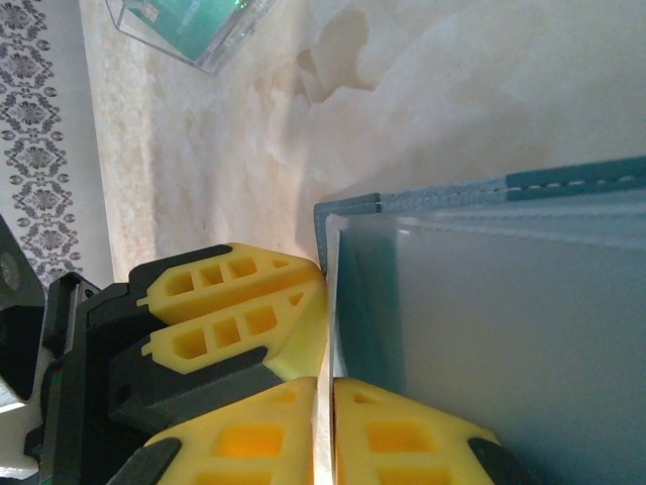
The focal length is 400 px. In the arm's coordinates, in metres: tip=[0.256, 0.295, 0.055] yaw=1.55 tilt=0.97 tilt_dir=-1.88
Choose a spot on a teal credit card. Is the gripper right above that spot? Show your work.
Teal credit card: at (189, 24)
Spot straight below the gripper: (426, 353)
Offset right in the picture ≈ -0.133 m
Offset up in the picture ≈ 0.116 m
Picture right, in the arm's axes = (cos(yaw), sin(yaw)) = (cos(1.55), sin(1.55)) = (0.021, 1.000)
Picture up, in the arm's axes = (-sin(yaw), cos(yaw)) = (-1.000, 0.021)
Move = offset right × picture right + offset up × picture up = -0.133 × (0.021, 1.000) + 0.116 × (-1.000, 0.021) = (-0.119, -0.131) m
Target = tip + move = (0.256, 0.295) + (-0.119, -0.131) = (0.137, 0.164) m
Distance to move = √((-0.119)² + (-0.131)²) = 0.177 m
Lined up (within 0.02 m)? 0.177 ≥ 0.02, so no
